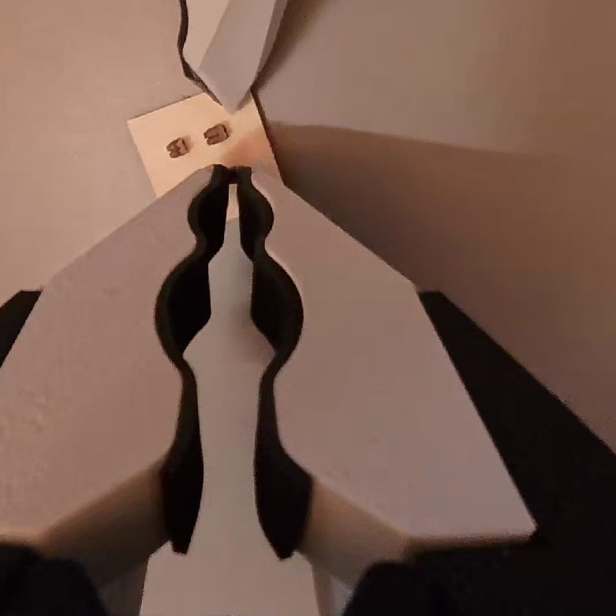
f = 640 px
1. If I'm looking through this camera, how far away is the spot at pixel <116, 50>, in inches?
5.7 in
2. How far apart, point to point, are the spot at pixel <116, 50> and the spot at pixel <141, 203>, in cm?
3.9 cm
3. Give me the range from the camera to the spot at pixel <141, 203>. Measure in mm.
160 mm
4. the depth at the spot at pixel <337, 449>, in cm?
7.6 cm
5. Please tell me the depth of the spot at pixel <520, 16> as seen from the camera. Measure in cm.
13.9 cm
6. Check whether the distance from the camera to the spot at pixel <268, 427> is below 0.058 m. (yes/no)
No
